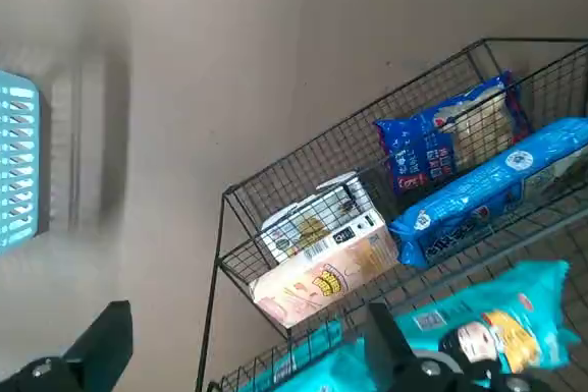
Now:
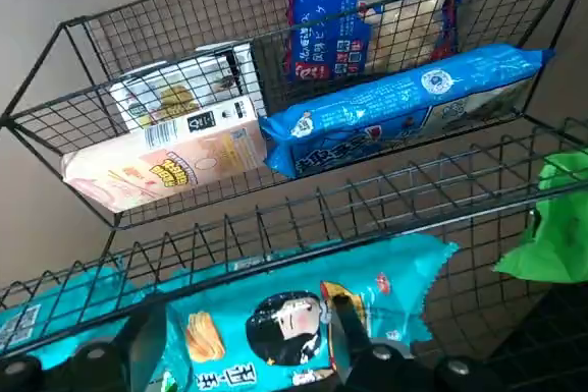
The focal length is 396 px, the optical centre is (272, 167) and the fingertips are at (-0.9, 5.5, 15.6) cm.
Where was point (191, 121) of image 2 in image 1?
[336, 237]
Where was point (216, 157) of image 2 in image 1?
[360, 262]
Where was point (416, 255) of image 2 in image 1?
[539, 274]
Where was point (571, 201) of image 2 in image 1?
out of view
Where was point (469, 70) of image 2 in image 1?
[544, 144]
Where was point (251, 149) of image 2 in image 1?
[385, 250]
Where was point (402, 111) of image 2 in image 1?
[499, 189]
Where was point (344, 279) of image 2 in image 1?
[497, 307]
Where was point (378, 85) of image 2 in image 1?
[472, 175]
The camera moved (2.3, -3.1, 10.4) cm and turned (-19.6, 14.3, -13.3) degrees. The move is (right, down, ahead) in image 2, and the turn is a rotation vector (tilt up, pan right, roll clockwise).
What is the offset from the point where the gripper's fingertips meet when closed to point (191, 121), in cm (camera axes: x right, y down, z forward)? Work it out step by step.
Same point in image 1: (336, 237)
Lens distortion: small
With the camera's turn undone = (336, 237) rotated by (19.6, -14.3, 13.3) degrees = (235, 102)
Disparity in x = 235 − 191 = 44 px
Pixels from centre = 235 − 272 = -37 px
Depth = (focal length × move right − pixels from centre × move ahead) ÷ disparity = (396 × 2.3 − (-37) × 10.4) ÷ 44 = (910.8 − (-384.8)) ÷ 44 = 1295.6 ÷ 44 = 29.4 cm
Right of the camera = (x − centre x) × depth ÷ focal length = (191 − 272) × 29.4 ÷ 396 = -6.0 cm
Down from the camera = (y − centre y) × depth ÷ focal length = (121 − 167) × 29.4 ÷ 396 = -3.4 cm
Offset = (right, down, depth) − fingertips = (-6.0, -3.4, 29.4) − (-0.9, 5.5, 15.6) = (-5.1, -8.9, 13.8) cm
Is that point where the fingertips would close? no
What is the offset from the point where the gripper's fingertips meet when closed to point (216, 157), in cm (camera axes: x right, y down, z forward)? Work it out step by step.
Same point in image 1: (360, 262)
Lens distortion: small
With the camera's turn undone = (360, 262) rotated by (19.6, -14.3, 13.3) degrees = (251, 130)
Disparity in x = 251 − 216 = 35 px
Pixels from centre = 251 − 272 = -21 px
Depth = (focal length × move right − pixels from centre × move ahead) ÷ disparity = (396 × 2.3 − (-21) × 10.4) ÷ 35 = (910.8 − (-218.4)) ÷ 35 = 1129.2 ÷ 35 = 32.3 cm
Right of the camera = (x − centre x) × depth ÷ focal length = (216 − 272) × 32.3 ÷ 396 = -4.6 cm
Down from the camera = (y − centre y) × depth ÷ focal length = (157 − 167) × 32.3 ÷ 396 = -0.8 cm
Offset = (right, down, depth) − fingertips = (-4.6, -0.8, 32.3) − (-0.9, 5.5, 15.6) = (-3.7, -6.3, 16.7) cm
Is that point where the fingertips would close? no
